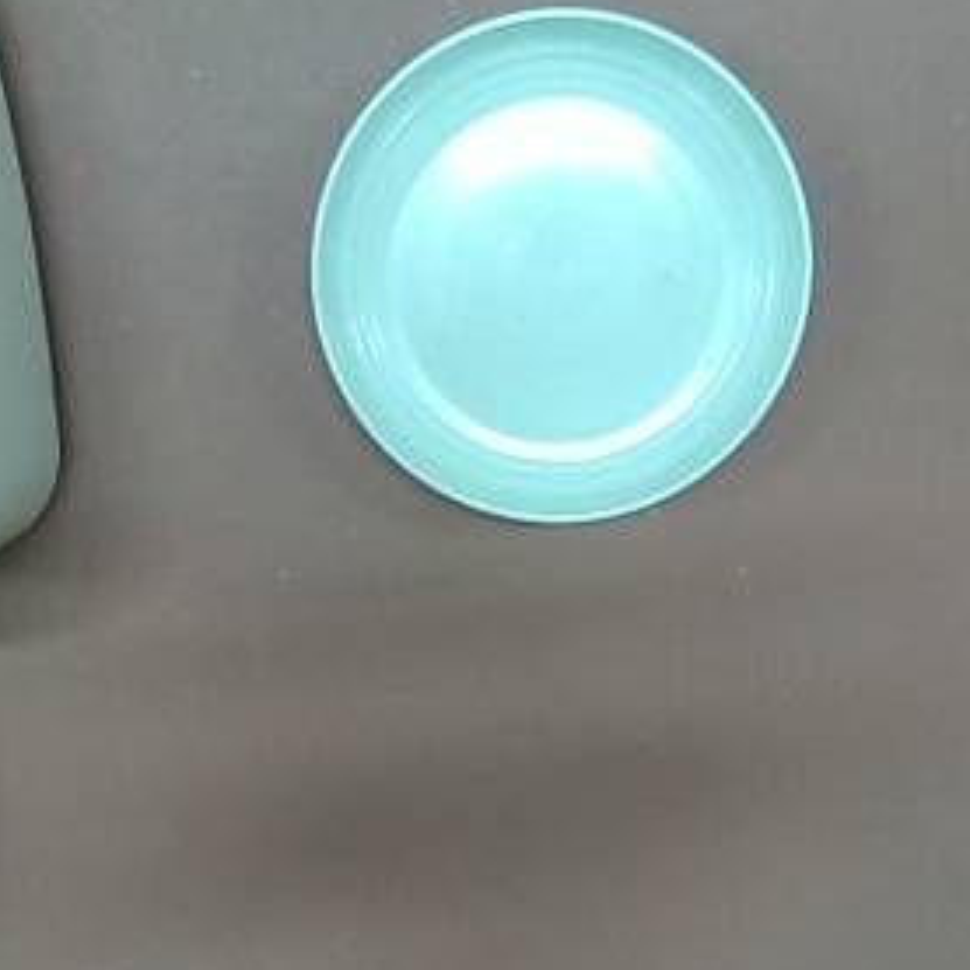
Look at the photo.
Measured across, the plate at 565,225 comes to 0.199 metres.
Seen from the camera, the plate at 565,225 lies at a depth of 0.549 metres.
